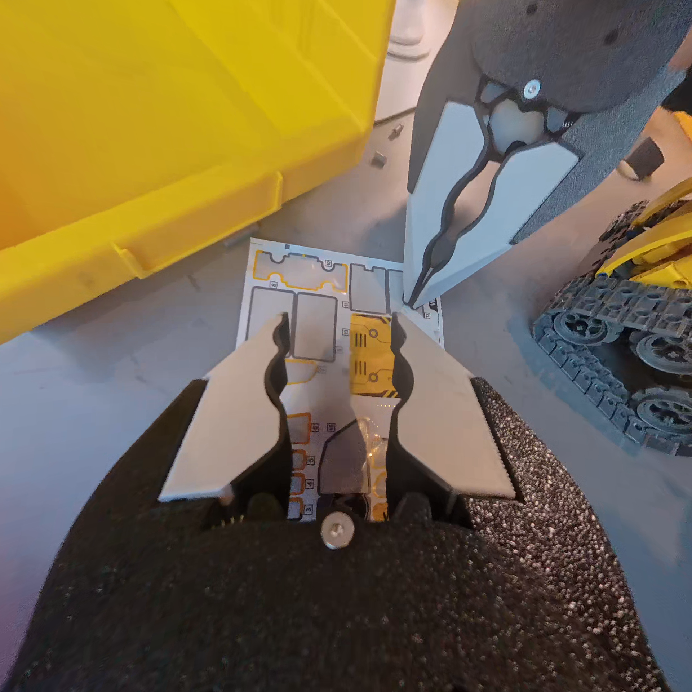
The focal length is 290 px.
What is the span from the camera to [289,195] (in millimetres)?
160

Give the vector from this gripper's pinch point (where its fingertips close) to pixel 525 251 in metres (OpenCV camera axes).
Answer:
(0.145, -0.062, 0.082)

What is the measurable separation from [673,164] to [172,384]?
542 millimetres

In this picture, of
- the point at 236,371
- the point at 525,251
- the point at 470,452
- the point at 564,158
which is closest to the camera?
the point at 470,452

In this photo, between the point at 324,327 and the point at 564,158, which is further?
the point at 324,327

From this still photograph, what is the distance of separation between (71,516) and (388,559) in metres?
0.15

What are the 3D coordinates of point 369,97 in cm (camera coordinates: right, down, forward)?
(1.2, -12.6, 14.7)

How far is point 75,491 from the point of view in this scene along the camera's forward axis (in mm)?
125

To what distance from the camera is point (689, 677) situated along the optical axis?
16.9 centimetres

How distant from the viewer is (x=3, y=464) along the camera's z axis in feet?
0.40

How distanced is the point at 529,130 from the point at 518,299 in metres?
0.11

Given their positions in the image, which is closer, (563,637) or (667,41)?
(563,637)

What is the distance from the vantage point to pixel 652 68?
10.2 centimetres

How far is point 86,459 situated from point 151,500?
0.341ft

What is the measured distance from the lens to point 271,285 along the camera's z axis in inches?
6.83

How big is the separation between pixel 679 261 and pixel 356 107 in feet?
0.64

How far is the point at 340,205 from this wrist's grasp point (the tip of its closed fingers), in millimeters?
97

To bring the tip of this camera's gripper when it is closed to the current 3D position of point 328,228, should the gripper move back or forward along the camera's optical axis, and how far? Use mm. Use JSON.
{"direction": "forward", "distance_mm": 43}

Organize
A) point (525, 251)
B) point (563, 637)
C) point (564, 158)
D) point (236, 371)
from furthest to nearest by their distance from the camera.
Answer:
point (525, 251), point (564, 158), point (236, 371), point (563, 637)

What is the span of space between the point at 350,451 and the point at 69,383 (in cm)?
13.9

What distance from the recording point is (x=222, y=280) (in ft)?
0.55

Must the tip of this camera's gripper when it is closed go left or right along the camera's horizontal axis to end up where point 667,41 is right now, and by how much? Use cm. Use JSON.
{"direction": "right", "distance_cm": 10.9}

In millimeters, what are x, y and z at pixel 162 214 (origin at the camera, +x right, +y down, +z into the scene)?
(-74, -53, 117)

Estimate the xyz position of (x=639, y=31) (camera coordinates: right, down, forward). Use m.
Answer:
(0.102, -0.109, 0.101)

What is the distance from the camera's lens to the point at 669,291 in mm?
163

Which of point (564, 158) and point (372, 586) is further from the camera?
point (564, 158)

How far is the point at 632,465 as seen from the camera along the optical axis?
20.1 cm
